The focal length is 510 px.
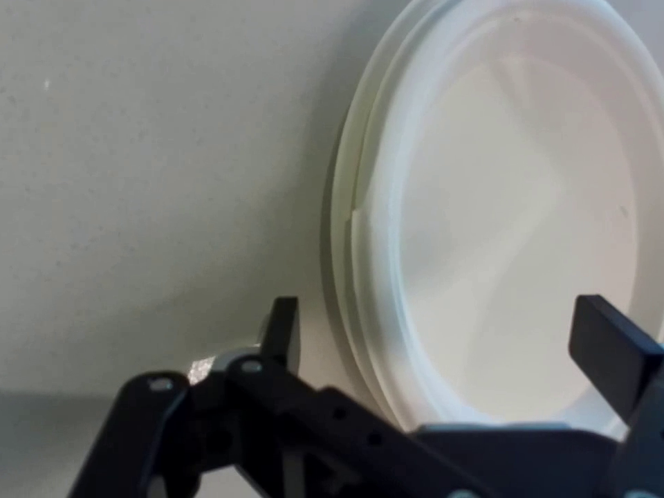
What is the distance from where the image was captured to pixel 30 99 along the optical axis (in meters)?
0.141

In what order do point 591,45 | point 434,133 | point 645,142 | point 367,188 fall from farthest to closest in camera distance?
point 645,142, point 591,45, point 434,133, point 367,188

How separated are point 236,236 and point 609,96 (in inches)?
8.00

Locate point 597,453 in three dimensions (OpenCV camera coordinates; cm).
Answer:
(4.7, 3.6, 8.8)

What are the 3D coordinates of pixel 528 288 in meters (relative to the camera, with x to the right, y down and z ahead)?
(0.094, 0.019, 0.241)

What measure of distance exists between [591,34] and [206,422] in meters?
0.232

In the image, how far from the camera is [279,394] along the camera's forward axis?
10.3 centimetres

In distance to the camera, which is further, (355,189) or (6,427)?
(355,189)

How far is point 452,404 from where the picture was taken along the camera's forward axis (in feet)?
0.672

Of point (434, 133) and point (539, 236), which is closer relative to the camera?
point (434, 133)

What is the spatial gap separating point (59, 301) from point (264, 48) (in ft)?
0.338

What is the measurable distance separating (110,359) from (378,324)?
0.085 meters

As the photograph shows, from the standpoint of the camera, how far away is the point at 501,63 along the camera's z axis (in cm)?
22.2

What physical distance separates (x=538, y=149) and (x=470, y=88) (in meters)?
0.049

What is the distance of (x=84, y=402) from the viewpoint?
0.492ft

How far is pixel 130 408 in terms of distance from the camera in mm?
100

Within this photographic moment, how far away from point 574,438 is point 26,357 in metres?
0.139

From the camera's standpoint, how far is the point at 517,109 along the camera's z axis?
23.0cm

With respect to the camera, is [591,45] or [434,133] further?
[591,45]

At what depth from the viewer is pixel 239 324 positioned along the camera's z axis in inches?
6.78

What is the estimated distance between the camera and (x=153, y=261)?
6.21 inches

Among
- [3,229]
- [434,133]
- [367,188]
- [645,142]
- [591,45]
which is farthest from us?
[645,142]

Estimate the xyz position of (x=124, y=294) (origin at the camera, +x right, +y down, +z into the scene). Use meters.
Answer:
(-0.062, 0.014, 0.154)
